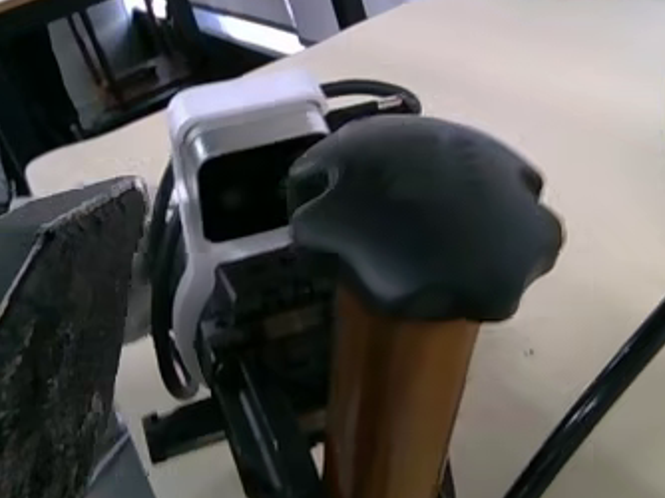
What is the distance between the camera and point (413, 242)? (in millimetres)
130 mm.
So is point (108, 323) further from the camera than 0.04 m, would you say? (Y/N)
Y.
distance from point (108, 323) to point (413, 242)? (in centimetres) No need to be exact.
Close to 6 cm.
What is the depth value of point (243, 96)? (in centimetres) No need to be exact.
About 23 cm.
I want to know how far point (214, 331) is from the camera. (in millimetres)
It's about 239 mm away.
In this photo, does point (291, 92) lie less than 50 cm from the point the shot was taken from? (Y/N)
Y.
